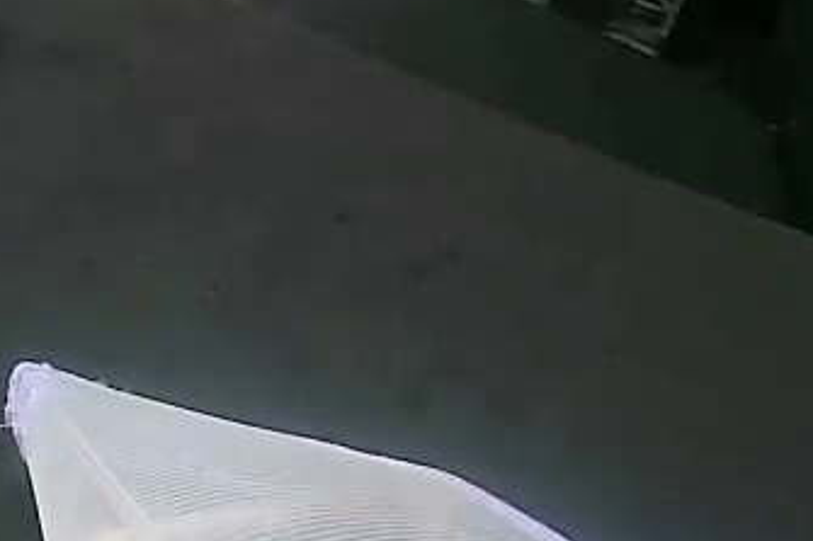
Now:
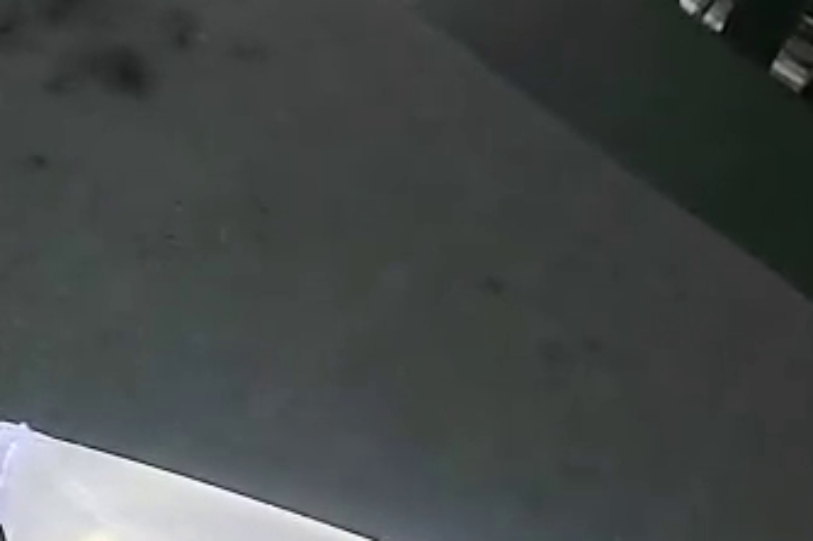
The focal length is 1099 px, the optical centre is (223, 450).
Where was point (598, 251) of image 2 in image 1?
[439, 169]
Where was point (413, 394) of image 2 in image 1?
[281, 328]
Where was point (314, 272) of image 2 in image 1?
[161, 235]
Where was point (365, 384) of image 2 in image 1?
[230, 328]
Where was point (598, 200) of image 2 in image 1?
[429, 124]
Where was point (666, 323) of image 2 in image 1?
[519, 222]
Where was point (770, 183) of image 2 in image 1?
[624, 132]
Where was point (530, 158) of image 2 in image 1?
[356, 99]
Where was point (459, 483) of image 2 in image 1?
[343, 403]
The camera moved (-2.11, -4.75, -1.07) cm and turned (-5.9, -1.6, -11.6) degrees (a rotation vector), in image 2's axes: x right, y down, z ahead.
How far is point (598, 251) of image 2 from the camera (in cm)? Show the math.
Match in image 1: (439, 169)
Lens distortion: small
With the camera's turn undone = (439, 169) rotated by (5.9, 1.6, 11.6) degrees = (544, 98)
Disparity in y = 98 − 251 = -153 px
Pixels from centre = 98 − 450 = -352 px
Depth = (focal length × move down − pixels from centre × move ahead) ÷ disparity = (1099 × (-4.75) − (-352) × (-1.07)) ÷ (-153) = (-5220.25 − 376.64) ÷ (-153) = -5596.89 ÷ (-153) = 36.6 cm
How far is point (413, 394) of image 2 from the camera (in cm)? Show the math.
Match in image 1: (281, 328)
Lens distortion: small
With the camera's turn undone = (281, 328) rotated by (5.9, 1.6, 11.6) degrees = (348, 230)
Disparity in y = 230 − 394 = -164 px
Pixels from centre = 230 − 450 = -220 px
Depth = (focal length × move down − pixels from centre × move ahead) ÷ disparity = (1099 × (-4.75) − (-220) × (-1.07)) ÷ (-164) = (-5220.25 − 235.4) ÷ (-164) = -5455.65 ÷ (-164) = 33.3 cm
